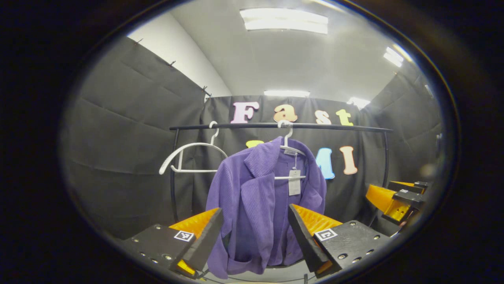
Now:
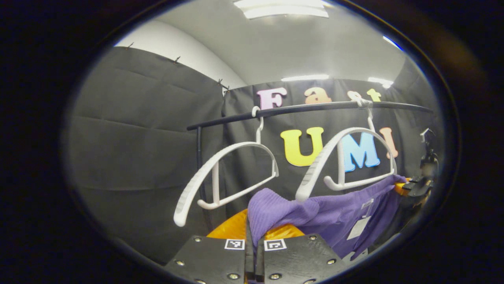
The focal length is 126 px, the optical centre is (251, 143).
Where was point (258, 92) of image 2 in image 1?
[234, 103]
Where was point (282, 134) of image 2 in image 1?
[247, 143]
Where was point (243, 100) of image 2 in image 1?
[221, 109]
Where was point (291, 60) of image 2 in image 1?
[277, 75]
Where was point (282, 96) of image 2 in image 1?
[254, 110]
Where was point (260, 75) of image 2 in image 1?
[245, 86]
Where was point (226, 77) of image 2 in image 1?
[213, 85]
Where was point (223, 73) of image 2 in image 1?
[211, 80]
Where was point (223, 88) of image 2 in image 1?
[206, 95]
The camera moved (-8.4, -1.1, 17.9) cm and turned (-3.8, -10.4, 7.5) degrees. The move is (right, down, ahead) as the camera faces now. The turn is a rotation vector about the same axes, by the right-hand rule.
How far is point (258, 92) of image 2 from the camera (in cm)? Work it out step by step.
Match in image 1: (234, 103)
Lens distortion: too large to triangulate
Estimated depth ≈ 114.4 cm
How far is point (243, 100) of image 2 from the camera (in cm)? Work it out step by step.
Match in image 1: (221, 109)
Lens distortion: too large to triangulate
Estimated depth ≈ 118.5 cm
